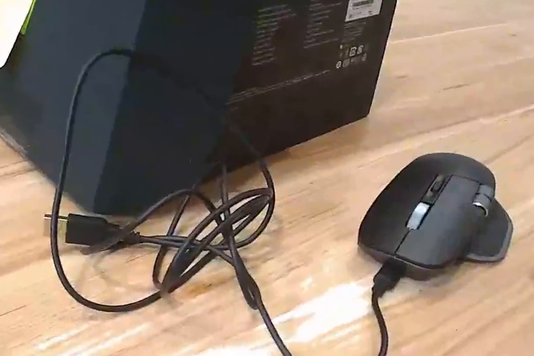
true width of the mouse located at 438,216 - 78 mm
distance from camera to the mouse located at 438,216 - 324 mm
